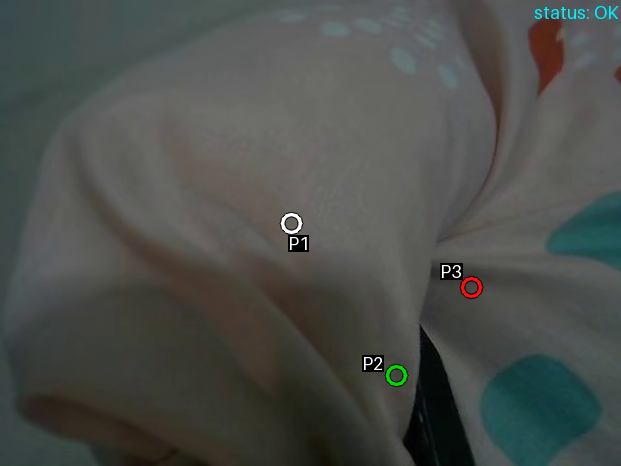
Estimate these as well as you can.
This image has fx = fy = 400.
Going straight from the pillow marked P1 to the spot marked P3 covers 0.055 m.
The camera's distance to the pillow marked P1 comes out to 0.063 m.
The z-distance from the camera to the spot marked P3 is 0.095 m.
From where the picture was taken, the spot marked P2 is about 0.064 m away.
